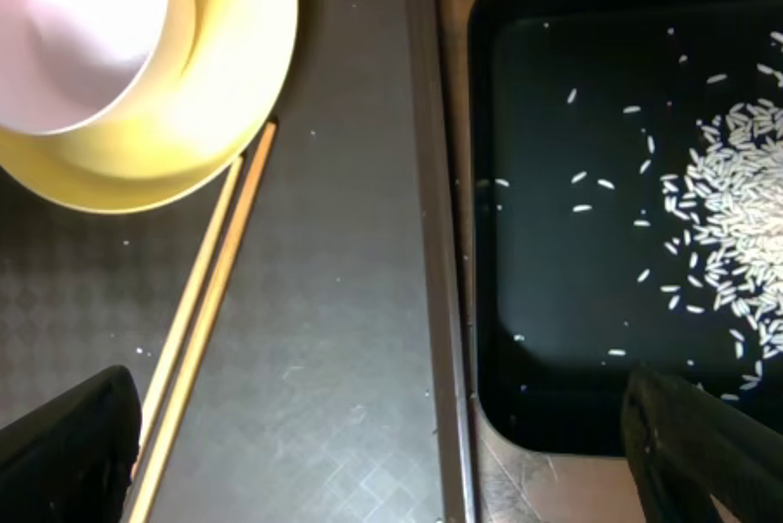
### How far must you still advance to be level with the black tray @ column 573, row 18?
approx. 0.183 metres

### Ignoring left-right and up-down, how far ahead of the fingers along the gripper's pointing direction is the yellow plate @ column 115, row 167?
approx. 0.195 metres

### How far must the arm move sideways so the gripper is aligned with the yellow plate?
left 0.131 metres

### need to line up on the black tray, how much each way
right 0.087 metres, then up 0.045 metres

